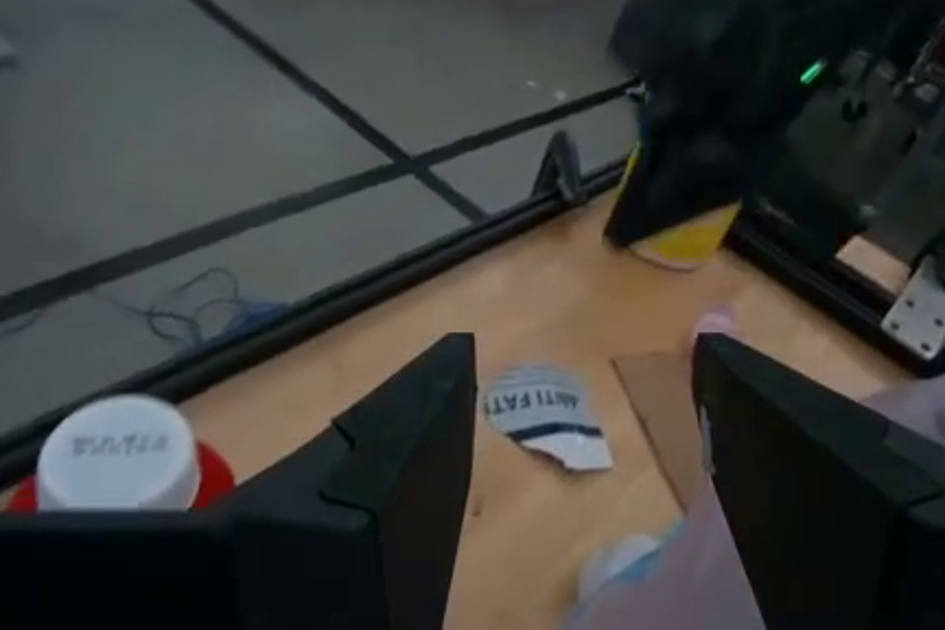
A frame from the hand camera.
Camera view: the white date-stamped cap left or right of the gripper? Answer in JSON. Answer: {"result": "left"}
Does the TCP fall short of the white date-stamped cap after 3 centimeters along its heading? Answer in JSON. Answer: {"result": true}
